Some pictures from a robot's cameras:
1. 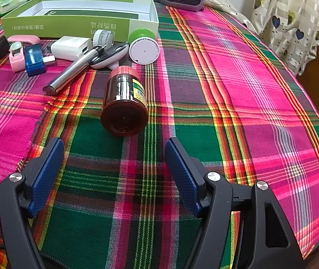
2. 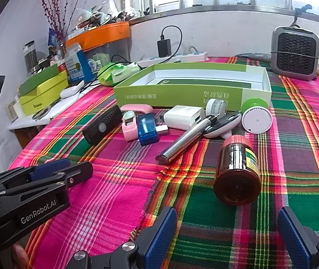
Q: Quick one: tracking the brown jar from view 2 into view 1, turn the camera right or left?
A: Left.
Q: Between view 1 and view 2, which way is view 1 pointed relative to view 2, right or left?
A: Right.
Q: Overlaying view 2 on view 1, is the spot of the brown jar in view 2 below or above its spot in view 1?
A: Below.
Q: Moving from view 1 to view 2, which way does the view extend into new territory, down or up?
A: Up.
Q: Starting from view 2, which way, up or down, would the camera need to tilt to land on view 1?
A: Down.
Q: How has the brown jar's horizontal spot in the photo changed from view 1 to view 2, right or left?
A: Right.
